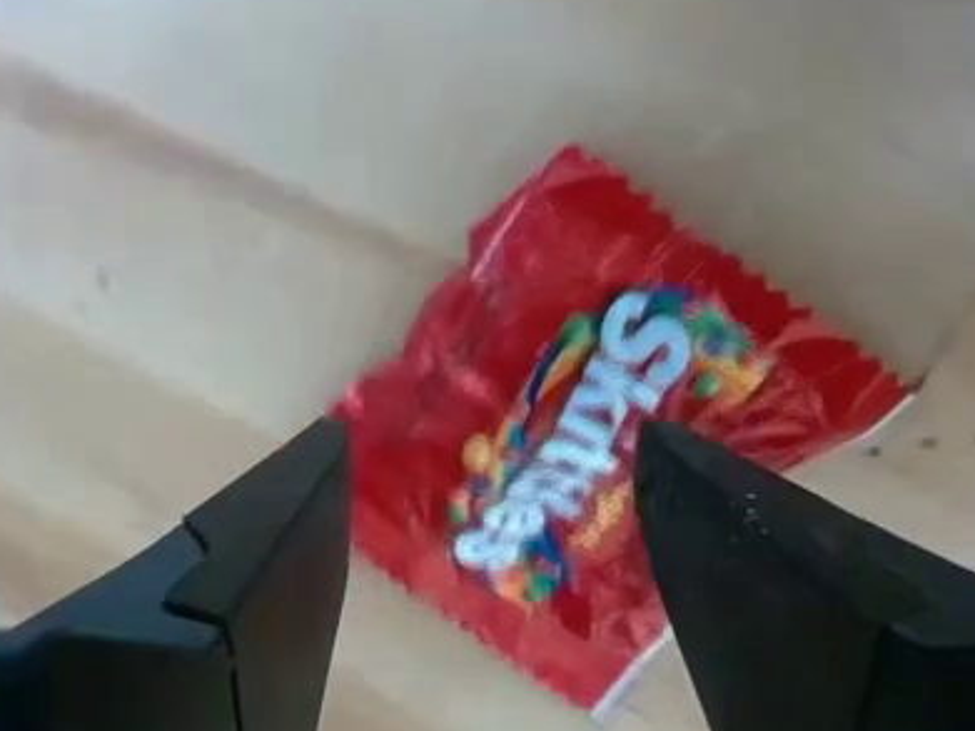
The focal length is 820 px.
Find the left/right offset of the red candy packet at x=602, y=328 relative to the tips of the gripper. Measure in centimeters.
1.4 cm right
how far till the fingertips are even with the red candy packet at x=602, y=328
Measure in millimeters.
19 mm
